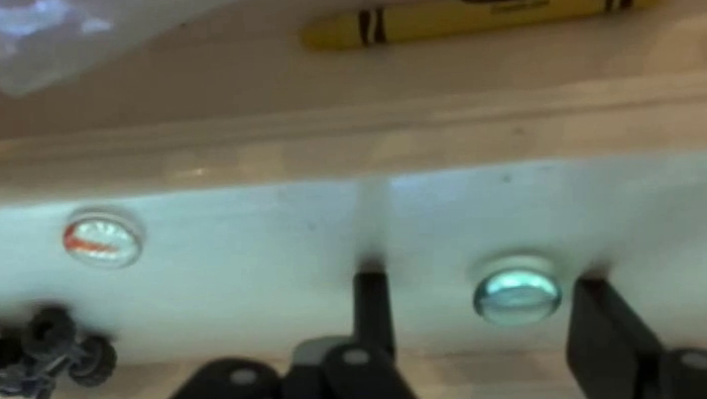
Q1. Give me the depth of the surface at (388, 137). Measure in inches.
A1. 5.5

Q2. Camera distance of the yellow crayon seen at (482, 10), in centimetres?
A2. 18.7

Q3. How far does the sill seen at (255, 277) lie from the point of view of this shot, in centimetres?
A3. 16.7

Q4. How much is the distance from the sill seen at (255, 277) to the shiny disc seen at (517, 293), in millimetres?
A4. 58

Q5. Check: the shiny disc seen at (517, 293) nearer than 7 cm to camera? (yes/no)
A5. No

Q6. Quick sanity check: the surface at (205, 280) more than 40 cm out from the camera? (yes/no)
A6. No

